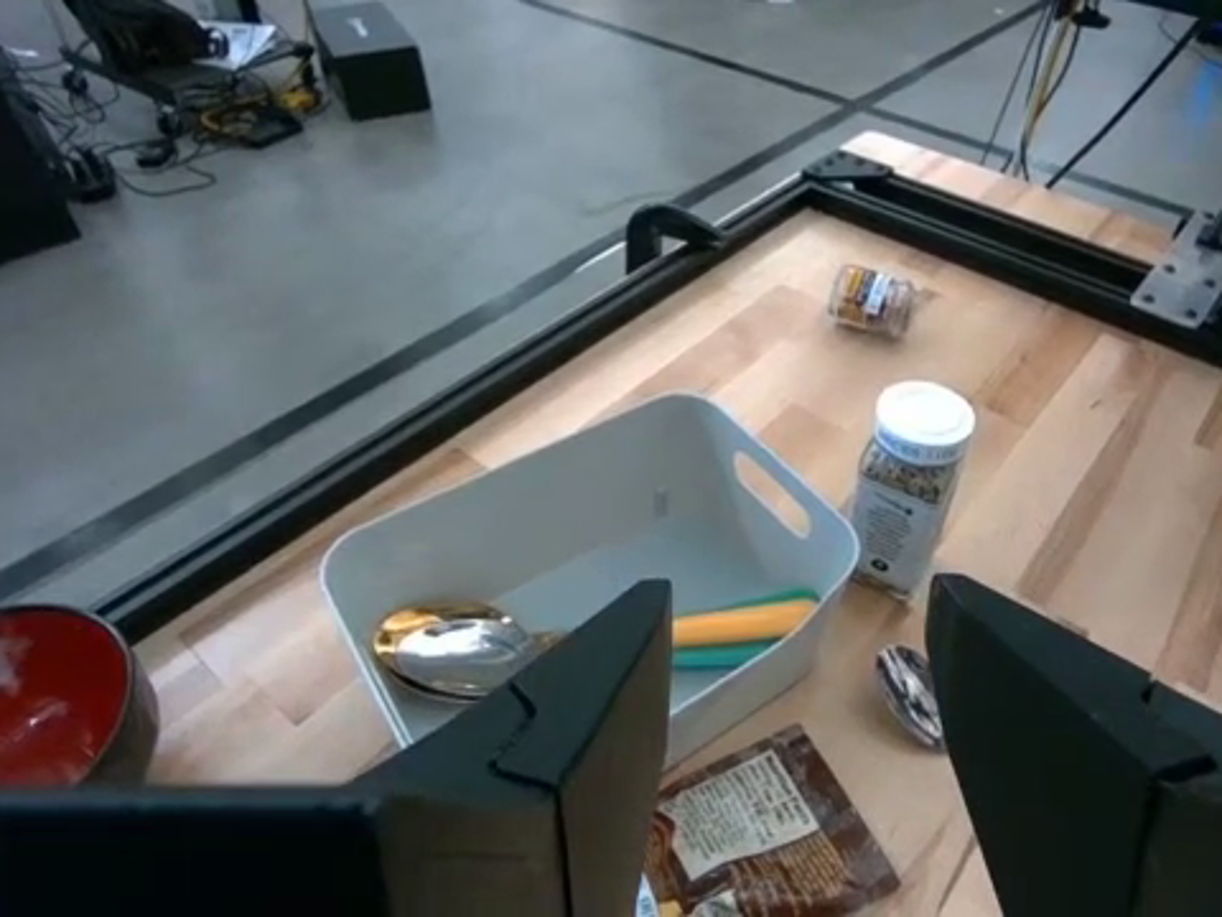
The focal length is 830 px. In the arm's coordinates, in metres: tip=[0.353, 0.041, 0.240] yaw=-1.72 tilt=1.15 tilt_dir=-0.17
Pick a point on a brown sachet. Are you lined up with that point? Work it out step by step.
Brown sachet: at (762, 852)
Where the gripper would land, going straight down: below the image
Gap right in the image ≈ 0.015 m
Gap up in the image ≈ 0.063 m
Image right, in the arm's axes = (cos(yaw), sin(yaw)) = (cos(-1.72), sin(-1.72)) = (-0.149, -0.989)
Image up, in the arm's axes = (-sin(yaw), cos(yaw)) = (0.989, -0.149)
Move = gap right × image right + gap up × image up = 0.015 × (-0.149, -0.989) + 0.063 × (0.989, -0.149) = (0.060, -0.024) m
Target = tip + move = (0.353, 0.041) + (0.060, -0.024) = (0.413, 0.017) m
Distance to move = √(0.060² + (-0.024)²) = 0.065 m
Lined up (within 0.02 m)? 0.065 ≥ 0.02, so no
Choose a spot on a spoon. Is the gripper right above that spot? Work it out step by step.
Spoon: at (451, 648)
Where the gripper would land, going straight down: below the image
Gap right in the image ≈ -0.121 m
Gap up in the image ≈ 0.137 m
Image right, in the arm's axes = (cos(yaw), sin(yaw)) = (cos(-1.72), sin(-1.72)) = (-0.149, -0.989)
Image up, in the arm's axes = (-sin(yaw), cos(yaw)) = (0.989, -0.149)
Move = gap right × image right + gap up × image up = -0.121 × (-0.149, -0.989) + 0.137 × (0.989, -0.149) = (0.154, 0.099) m
Target = tip + move = (0.353, 0.041) + (0.154, 0.099) = (0.507, 0.140) m
Distance to move = √(0.154² + 0.099²) = 0.183 m
Lined up (within 0.02 m)? 0.183 ≥ 0.02, so no
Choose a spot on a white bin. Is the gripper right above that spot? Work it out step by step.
White bin: at (622, 508)
Where the gripper would land, going straight down: below the image
Gap right in the image ≈ -0.055 m
Gap up in the image ≈ 0.231 m
Image right, in the arm's axes = (cos(yaw), sin(yaw)) = (cos(-1.72), sin(-1.72)) = (-0.149, -0.989)
Image up, in the arm's axes = (-sin(yaw), cos(yaw)) = (0.989, -0.149)
Move = gap right × image right + gap up × image up = -0.055 × (-0.149, -0.989) + 0.231 × (0.989, -0.149) = (0.237, 0.020) m
Target = tip + move = (0.353, 0.041) + (0.237, 0.020) = (0.590, 0.061) m
Distance to move = √(0.237² + 0.020²) = 0.238 m
Lined up (within 0.02 m)? 0.238 ≥ 0.02, so no
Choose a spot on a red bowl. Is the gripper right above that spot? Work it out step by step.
Red bowl: at (34, 714)
Where the gripper would land, going straight down: below the image
Gap right in the image ≈ -0.276 m
Gap up in the image ≈ 0.098 m
Image right, in the arm's axes = (cos(yaw), sin(yaw)) = (cos(-1.72), sin(-1.72)) = (-0.149, -0.989)
Image up, in the arm's axes = (-sin(yaw), cos(yaw)) = (0.989, -0.149)
Move = gap right × image right + gap up × image up = -0.276 × (-0.149, -0.989) + 0.098 × (0.989, -0.149) = (0.138, 0.258) m
Target = tip + move = (0.353, 0.041) + (0.138, 0.258) = (0.491, 0.299) m
Distance to move = √(0.138² + 0.258²) = 0.293 m
Lined up (within 0.02 m)? 0.293 ≥ 0.02, so no
